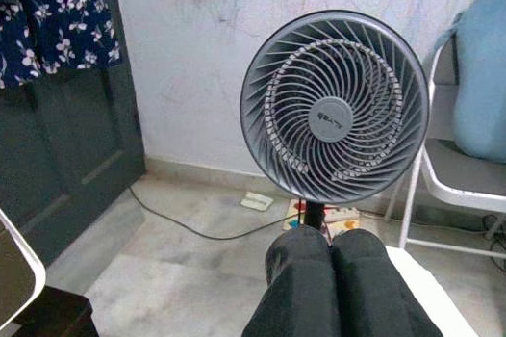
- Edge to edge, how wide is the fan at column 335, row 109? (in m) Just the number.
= 0.253
